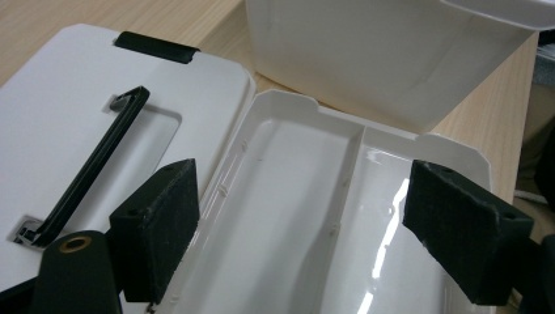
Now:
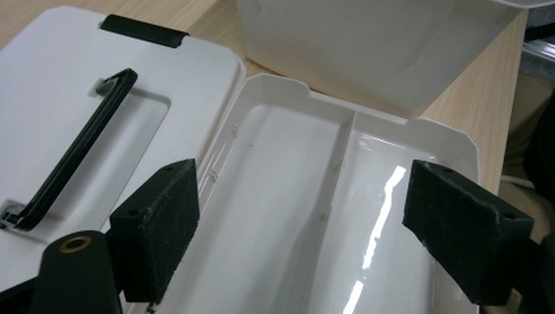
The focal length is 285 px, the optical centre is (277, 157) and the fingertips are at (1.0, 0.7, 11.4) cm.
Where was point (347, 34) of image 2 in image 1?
[357, 51]
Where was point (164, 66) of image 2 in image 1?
[175, 82]
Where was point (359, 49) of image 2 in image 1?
[369, 66]
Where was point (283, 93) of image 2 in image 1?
[292, 108]
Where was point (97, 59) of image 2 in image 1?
[111, 75]
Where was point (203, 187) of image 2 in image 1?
[213, 202]
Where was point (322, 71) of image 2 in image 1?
[332, 86]
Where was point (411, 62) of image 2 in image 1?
[422, 79]
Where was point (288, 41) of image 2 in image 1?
[298, 57]
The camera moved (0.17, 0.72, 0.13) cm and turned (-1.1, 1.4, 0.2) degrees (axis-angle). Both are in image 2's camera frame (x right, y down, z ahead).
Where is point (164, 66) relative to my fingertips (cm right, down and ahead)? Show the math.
Match in image 1: (175, 82)
Lens distortion: small
Without the rotation = (175, 82) rotated by (1.1, -1.4, -0.2) degrees = (166, 76)
Parallax in y = 76 - 66 = 10 px
Pixels from centre = 76 - 157 = -81 px
Depth = (focal length * move down - pixels from centre * move ahead) / parallax = (285 * 0.72 - (-81) * 0.13) / 10 = (205.2 - (-10.53)) / 10 = 215.73 / 10 = 21.6 cm
Right of the camera = (x - centre x) * depth / focal length = (164 - 277) * 21.6 / 285 = -8.6 cm
Down from the camera = (y - centre y) * depth / focal length = (66 - 157) * 21.6 / 285 = -6.9 cm
From the fingertips = (right, down, depth) - fingertips = (-8.6, -6.9, 21.6) - (1.0, 0.7, 11.4) = (-9.6, -7.6, 10.2) cm
Is that point where the fingertips would close? no
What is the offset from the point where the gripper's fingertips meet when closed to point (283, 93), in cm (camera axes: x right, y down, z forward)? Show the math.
Match in image 1: (292, 108)
Lens distortion: small
Without the rotation = (292, 108) rotated by (1.1, -1.4, -0.2) degrees = (285, 102)
Parallax in y = 102 - 93 = 9 px, too small to triangulate
Estimated depth ~ 22.1 cm
Right of the camera = (x - centre x) * depth / focal length = (283 - 277) * 22.1 / 285 = 0.5 cm
Down from the camera = (y - centre y) * depth / focal length = (93 - 157) * 22.1 / 285 = -5.0 cm
From the fingertips = (right, down, depth) - fingertips = (0.5, -5.0, 22.1) - (1.0, 0.7, 11.4) = (-0.5, -5.7, 10.7) cm
Is that point where the fingertips would close? no
